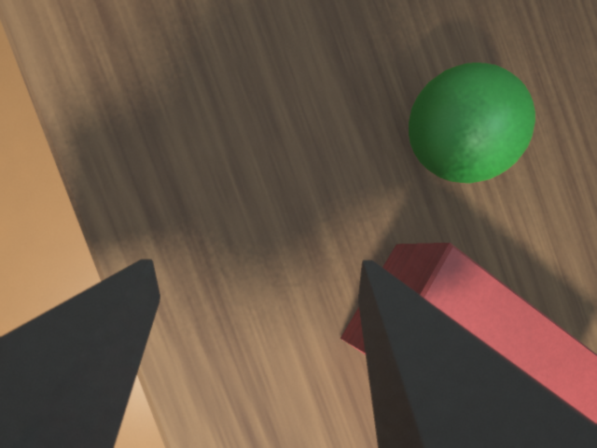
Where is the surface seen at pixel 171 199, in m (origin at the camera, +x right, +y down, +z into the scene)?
(-0.045, -0.009, 0.146)

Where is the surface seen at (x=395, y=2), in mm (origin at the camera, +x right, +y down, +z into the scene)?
(41, -92, 173)

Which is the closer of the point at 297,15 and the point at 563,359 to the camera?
the point at 563,359

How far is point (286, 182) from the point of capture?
157mm

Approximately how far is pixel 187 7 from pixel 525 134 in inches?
4.97

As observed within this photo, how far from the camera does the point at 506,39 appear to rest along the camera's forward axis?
0.186 m

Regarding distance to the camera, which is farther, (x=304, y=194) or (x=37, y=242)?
(x=37, y=242)

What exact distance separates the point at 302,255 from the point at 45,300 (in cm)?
66.7

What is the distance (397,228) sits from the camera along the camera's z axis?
0.549 ft

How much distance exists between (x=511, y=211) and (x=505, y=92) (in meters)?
0.066

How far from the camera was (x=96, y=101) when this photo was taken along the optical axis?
0.465 feet

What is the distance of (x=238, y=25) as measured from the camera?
15.6 cm

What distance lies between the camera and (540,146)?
0.188m

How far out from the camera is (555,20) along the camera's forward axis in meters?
0.194

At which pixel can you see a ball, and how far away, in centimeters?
(471, 122), 13.4 centimeters

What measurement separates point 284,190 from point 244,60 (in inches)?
2.01

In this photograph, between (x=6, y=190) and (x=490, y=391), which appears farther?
(x=6, y=190)

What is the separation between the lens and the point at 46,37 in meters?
0.139
